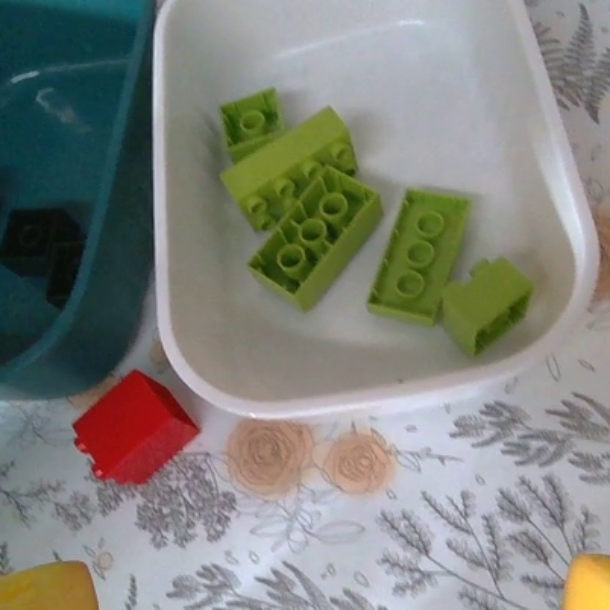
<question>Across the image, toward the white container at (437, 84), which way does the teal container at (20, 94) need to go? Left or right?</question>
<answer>right</answer>
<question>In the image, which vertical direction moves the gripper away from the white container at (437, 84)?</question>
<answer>down</answer>
